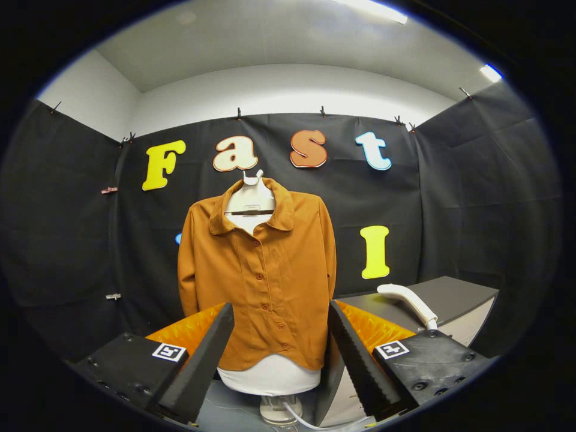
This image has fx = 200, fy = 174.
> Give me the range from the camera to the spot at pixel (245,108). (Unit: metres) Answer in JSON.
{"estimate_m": 1.114}
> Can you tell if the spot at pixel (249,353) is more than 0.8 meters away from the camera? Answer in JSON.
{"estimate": false}
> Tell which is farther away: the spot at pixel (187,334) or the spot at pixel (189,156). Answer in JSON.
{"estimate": "spot at pixel (189,156)"}
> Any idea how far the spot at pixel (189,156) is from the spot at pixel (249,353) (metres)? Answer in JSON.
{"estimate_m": 1.165}
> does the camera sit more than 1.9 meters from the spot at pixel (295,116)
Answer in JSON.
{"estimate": false}
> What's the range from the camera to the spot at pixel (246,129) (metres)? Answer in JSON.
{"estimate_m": 1.049}
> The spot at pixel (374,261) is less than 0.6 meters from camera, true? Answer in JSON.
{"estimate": false}
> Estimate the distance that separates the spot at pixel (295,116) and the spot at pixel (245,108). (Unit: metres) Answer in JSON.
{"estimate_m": 0.355}
